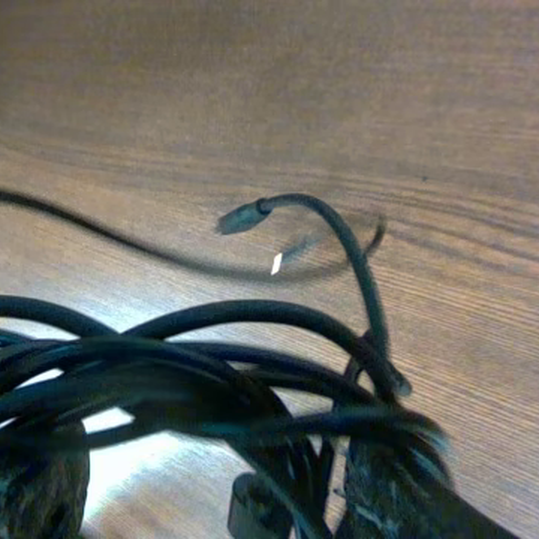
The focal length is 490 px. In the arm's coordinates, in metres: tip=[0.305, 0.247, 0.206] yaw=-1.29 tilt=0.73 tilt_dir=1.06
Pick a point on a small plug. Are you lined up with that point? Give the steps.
Small plug: pixel (247, 216)
Spot straight below the gripper: (220, 447)
Gap right in the picture ≈ -0.116 m (as if seen from straight overhead; perspective puts the point's pixel right of the landing spot)
Gap up in the picture ≈ 0.090 m
Picture right, in the arm's axes = (cos(yaw), sin(yaw)) = (cos(-1.29), sin(-1.29)) = (0.277, -0.961)
Picture up, in the arm's axes = (-sin(yaw), cos(yaw)) = (0.961, 0.277)
Move = gap right * picture right + gap up * picture up = -0.116 * (0.277, -0.961) + 0.090 * (0.961, 0.277) = (0.054, 0.136) m
Target = tip + move = (0.305, 0.247) + (0.054, 0.136) = (0.359, 0.383) m
Length of the move = sqrt(0.054^2 + 0.136^2) = 0.146 m
Lined up (within 0.02 m)? 0.146 >= 0.02, so no
